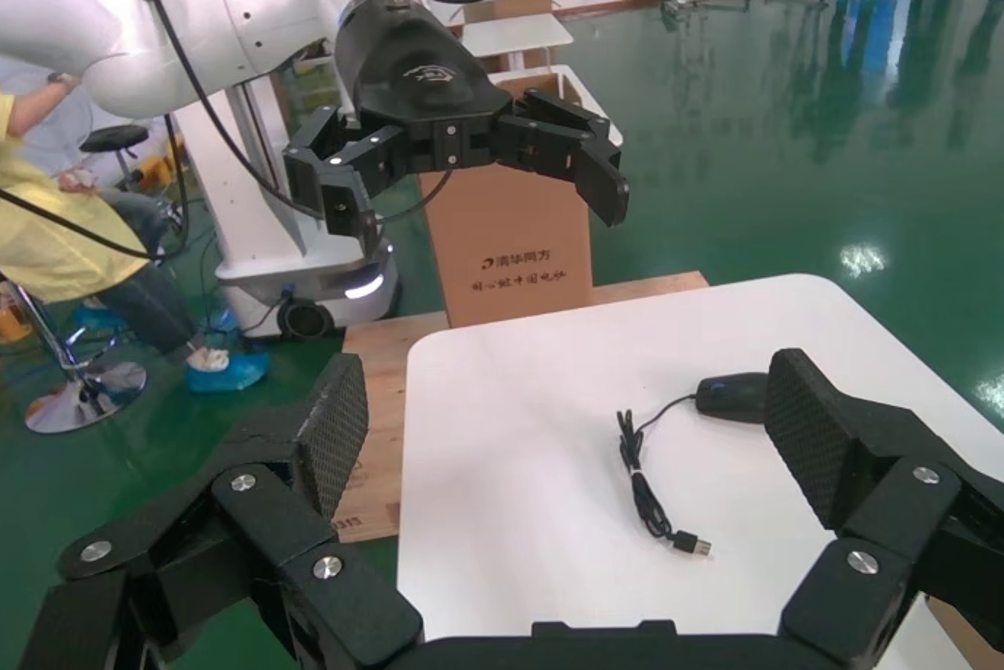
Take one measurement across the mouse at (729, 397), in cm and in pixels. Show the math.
Real span: about 5.0 cm
Edge pixels: (728, 420), (732, 373)
Span in pixels = sqrt((732 - 728)^2 + (420 - 373)^2) = 47 px
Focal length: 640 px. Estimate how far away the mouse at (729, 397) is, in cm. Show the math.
Distance = focal length * real span / span in pixels = 640 * 5.0 / 47 = 68.1 cm
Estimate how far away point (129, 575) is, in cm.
8.5
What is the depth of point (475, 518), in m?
0.605
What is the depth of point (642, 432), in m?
0.661
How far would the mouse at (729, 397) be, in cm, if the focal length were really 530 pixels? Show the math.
Distance = focal length * real span / span in pixels = 530 * 5.0 / 47 = 56.4 cm
